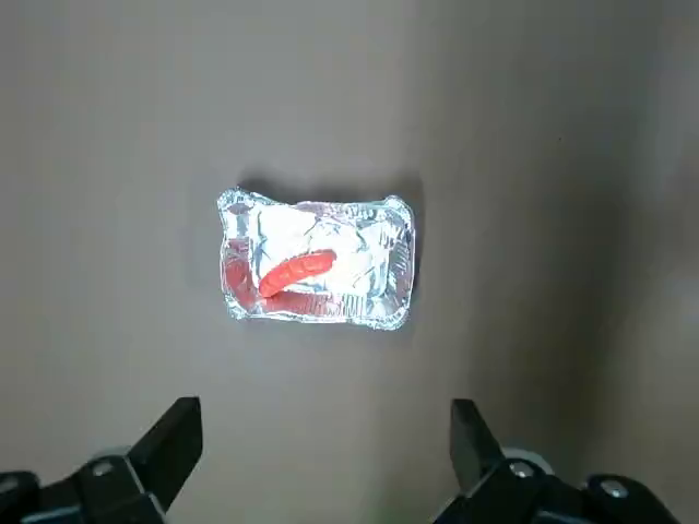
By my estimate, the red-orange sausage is 20.4 inches from the camera.
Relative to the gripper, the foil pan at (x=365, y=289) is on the right.
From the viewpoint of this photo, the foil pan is 20.8 inches away.
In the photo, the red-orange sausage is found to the left of the gripper.
